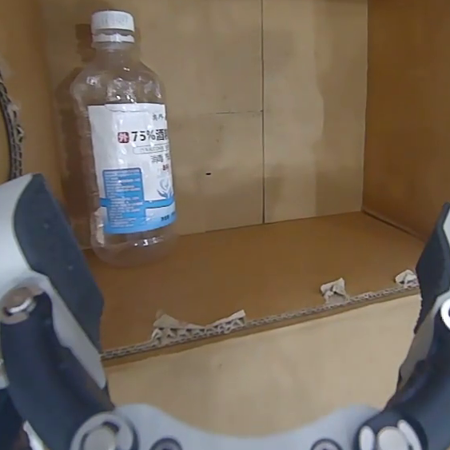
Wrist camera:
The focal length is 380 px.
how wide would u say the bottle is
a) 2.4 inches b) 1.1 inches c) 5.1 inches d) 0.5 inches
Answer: a
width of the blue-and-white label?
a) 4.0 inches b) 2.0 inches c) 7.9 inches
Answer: b
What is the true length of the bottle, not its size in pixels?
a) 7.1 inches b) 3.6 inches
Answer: a
